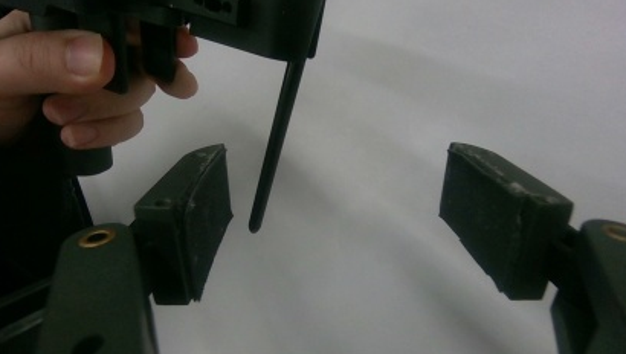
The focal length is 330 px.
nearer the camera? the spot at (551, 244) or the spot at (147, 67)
spot at (551, 244)

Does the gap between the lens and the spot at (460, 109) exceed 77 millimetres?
yep

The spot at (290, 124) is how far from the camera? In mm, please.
247

